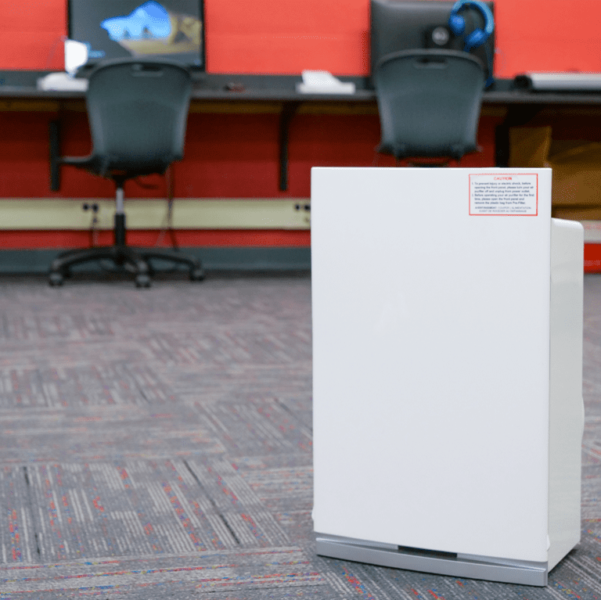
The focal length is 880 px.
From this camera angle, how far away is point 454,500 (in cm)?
87

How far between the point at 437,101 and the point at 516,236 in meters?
2.68

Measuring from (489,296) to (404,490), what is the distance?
0.72 feet

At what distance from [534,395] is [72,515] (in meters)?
0.57

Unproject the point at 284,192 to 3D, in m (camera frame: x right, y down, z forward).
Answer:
(-0.08, -0.53, 4.32)

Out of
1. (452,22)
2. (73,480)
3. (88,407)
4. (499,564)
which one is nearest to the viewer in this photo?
(499,564)

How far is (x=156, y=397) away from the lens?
1693mm

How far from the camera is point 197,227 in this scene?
423cm

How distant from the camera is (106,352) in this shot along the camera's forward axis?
214 cm

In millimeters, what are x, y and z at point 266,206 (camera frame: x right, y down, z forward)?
(-165, -453, 4262)

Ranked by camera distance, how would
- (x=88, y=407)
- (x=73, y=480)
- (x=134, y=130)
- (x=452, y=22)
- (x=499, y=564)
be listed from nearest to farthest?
(x=499, y=564), (x=73, y=480), (x=88, y=407), (x=134, y=130), (x=452, y=22)

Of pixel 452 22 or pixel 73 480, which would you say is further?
pixel 452 22

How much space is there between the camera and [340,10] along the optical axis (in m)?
4.25

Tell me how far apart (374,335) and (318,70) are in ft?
11.7

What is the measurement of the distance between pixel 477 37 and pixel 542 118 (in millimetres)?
576

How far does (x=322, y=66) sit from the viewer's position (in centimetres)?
426

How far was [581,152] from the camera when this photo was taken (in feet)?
13.8

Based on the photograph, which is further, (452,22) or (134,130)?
(452,22)

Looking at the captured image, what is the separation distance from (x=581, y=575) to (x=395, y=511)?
197 millimetres

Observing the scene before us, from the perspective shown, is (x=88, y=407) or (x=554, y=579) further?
(x=88, y=407)

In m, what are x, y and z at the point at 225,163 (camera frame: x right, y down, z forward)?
(-0.36, -0.66, 4.25)

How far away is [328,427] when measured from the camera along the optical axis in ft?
3.01

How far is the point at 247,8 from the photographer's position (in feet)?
13.8
